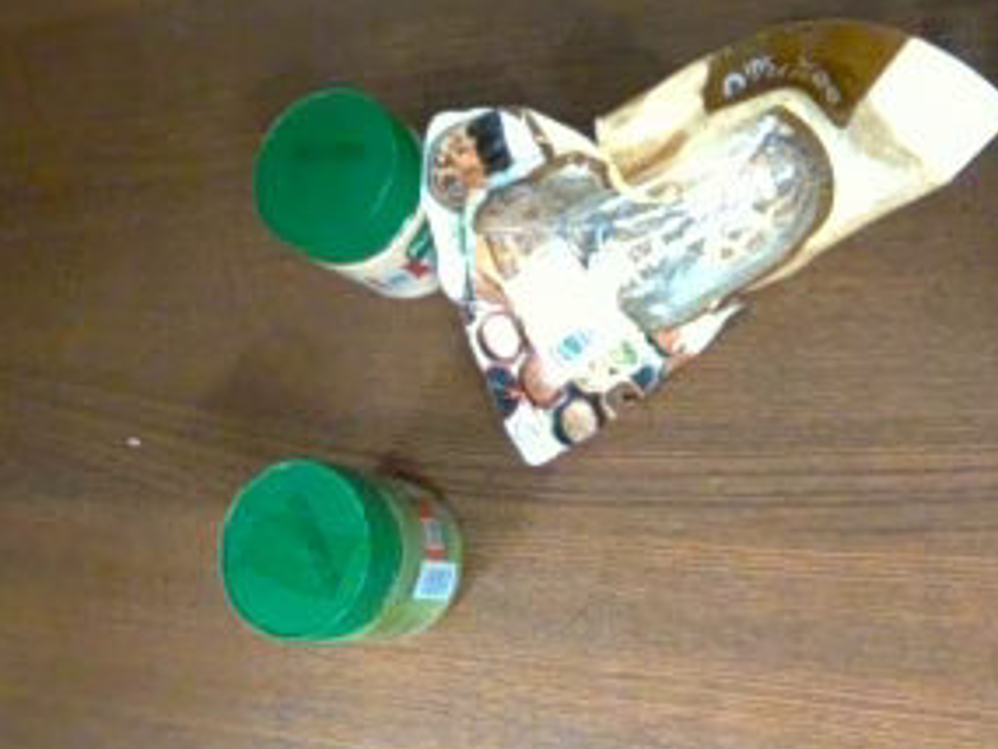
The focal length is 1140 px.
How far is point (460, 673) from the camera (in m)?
0.472
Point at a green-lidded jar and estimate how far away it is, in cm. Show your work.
Pixel: (341, 540)
Endpoints: (222, 551), (460, 551)
Apparent span = 460 - 222 = 238 px
True span ~ 9.4 cm
Distance from the camera = focal length * true span / apparent span = 1140 * 9.4 / 238 = 45.0 cm
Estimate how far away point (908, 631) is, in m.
0.402
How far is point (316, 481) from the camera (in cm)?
41.7
